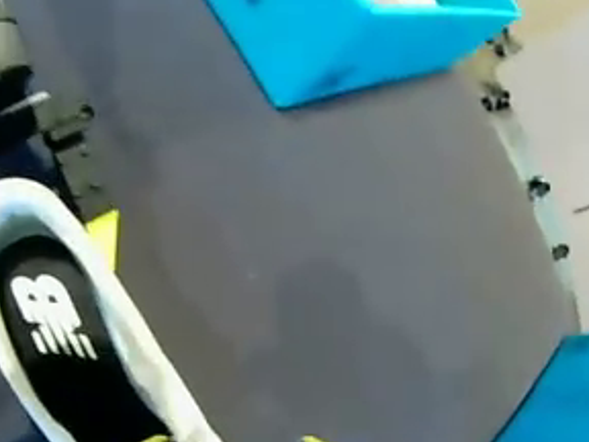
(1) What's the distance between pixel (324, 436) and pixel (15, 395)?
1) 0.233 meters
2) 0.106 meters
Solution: 1
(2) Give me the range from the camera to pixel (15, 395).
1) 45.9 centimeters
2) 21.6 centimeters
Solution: 2
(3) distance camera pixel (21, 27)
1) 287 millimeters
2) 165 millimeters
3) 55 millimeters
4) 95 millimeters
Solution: 1
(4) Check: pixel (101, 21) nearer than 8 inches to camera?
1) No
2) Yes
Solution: 1
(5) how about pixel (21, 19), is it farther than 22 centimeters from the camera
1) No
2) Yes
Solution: 2
